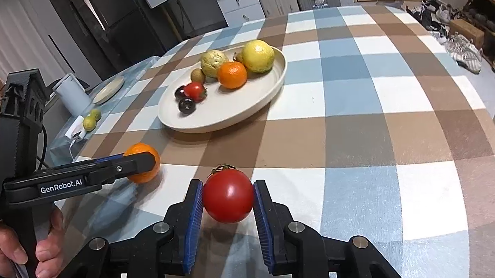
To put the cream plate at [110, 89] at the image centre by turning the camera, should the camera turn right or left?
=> left
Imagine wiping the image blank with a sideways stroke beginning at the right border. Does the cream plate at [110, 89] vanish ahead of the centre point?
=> no
